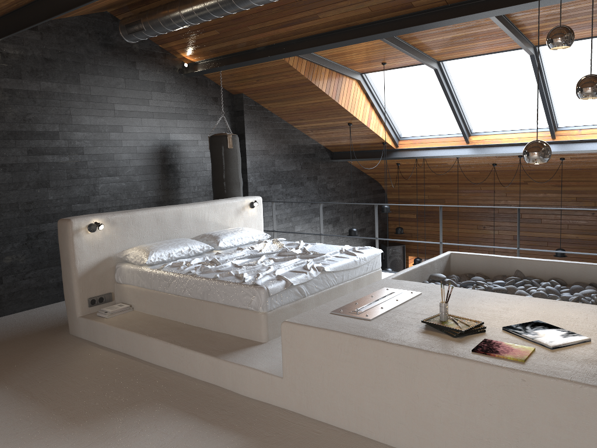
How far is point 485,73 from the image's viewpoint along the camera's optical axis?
7.46 metres

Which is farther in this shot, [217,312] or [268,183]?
[268,183]

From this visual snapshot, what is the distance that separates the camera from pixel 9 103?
18.3 ft

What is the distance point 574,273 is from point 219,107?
560cm

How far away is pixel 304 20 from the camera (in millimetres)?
5842

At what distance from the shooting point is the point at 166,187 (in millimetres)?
7330

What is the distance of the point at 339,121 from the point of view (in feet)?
28.2

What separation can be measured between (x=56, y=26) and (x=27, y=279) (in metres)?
2.91

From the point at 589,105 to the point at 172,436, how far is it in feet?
23.1

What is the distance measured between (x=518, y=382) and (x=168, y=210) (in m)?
4.08

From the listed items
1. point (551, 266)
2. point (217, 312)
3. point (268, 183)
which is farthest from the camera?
point (268, 183)

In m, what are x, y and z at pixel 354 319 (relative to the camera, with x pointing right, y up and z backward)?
(0.34, -0.59, -3.16)

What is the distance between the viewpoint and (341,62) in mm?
7707

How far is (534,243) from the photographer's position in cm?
1017

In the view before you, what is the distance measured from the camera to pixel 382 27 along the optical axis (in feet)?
18.2

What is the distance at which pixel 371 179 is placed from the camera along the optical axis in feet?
37.5

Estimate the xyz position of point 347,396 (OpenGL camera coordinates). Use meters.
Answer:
(0.28, -0.99, -2.96)

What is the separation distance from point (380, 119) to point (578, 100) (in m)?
3.01

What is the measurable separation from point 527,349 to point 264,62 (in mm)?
5153

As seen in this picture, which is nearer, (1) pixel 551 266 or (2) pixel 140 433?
(2) pixel 140 433

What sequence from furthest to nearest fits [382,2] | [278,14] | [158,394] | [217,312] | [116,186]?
[116,186] → [278,14] → [382,2] → [217,312] → [158,394]

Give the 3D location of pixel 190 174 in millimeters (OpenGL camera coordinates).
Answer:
(-1605, 724, -7672)

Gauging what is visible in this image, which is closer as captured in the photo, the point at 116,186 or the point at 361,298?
the point at 361,298
